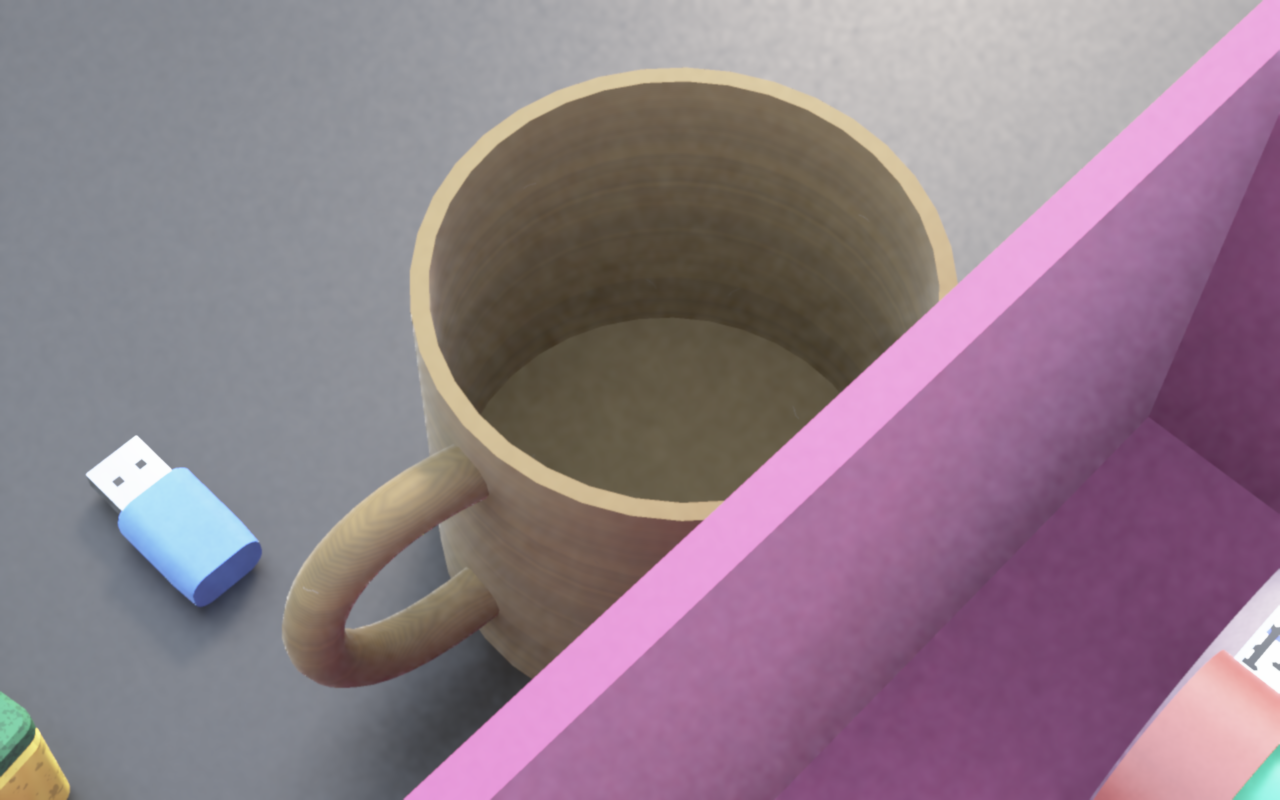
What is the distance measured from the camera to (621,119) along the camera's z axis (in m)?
0.364

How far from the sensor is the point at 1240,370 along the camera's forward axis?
0.380m

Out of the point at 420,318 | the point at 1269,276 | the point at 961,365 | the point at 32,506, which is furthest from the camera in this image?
the point at 32,506

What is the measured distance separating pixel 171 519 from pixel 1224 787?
20.3 cm

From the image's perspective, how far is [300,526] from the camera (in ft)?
1.305

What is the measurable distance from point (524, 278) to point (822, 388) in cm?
6.4

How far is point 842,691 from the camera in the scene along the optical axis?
35.4cm

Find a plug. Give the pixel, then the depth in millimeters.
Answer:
(175, 522), 386 millimeters

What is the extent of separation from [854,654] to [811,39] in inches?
6.66

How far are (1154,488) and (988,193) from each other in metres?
0.076

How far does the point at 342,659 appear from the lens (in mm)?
341

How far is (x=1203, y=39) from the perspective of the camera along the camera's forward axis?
0.465 m

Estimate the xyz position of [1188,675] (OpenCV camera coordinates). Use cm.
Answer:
(8.0, 4.0, 30.8)

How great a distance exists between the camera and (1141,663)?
38.3cm

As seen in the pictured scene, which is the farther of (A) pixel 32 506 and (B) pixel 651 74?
(A) pixel 32 506

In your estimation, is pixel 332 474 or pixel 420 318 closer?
pixel 420 318

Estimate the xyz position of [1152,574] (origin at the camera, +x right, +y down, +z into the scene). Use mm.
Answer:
(95, 32, 392)

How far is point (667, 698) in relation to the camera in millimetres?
275
